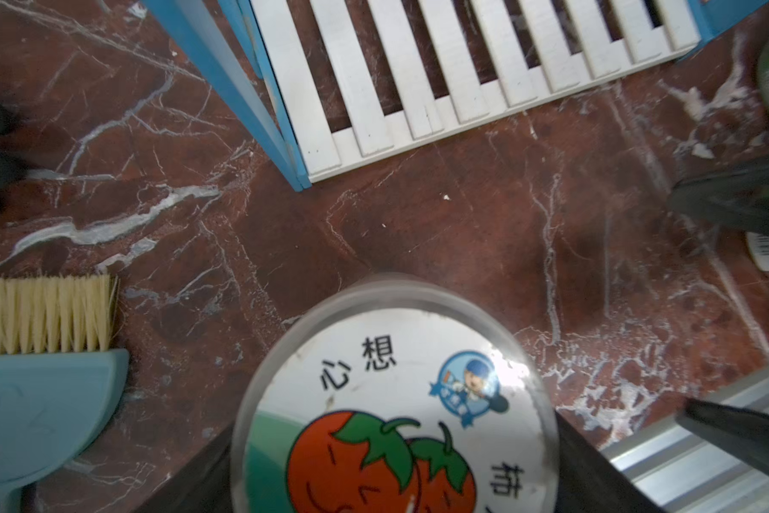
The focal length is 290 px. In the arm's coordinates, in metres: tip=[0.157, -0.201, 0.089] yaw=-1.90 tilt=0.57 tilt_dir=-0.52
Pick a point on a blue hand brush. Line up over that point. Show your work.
Blue hand brush: at (55, 369)
Where the gripper would land: (397, 418)
Error right in the picture ≈ -0.175 m
Error up in the picture ≈ 0.001 m
Picture right, in the arm's axes = (cos(yaw), sin(yaw)) = (cos(-1.90), sin(-1.90)) = (-0.323, -0.946)
Picture up, in the arm's axes = (-sin(yaw), cos(yaw)) = (0.946, -0.323)
Move = error right · picture right + error up · picture up = -0.175 · (-0.323, -0.946) + 0.001 · (0.946, -0.323) = (0.057, 0.165) m
Target = tip + move = (0.157, -0.201) + (0.057, 0.165) = (0.214, -0.036) m
Length of the move = √(0.057² + 0.165²) = 0.175 m
Lined up before moving (within 0.02 m)? 0.175 ≥ 0.02, so no
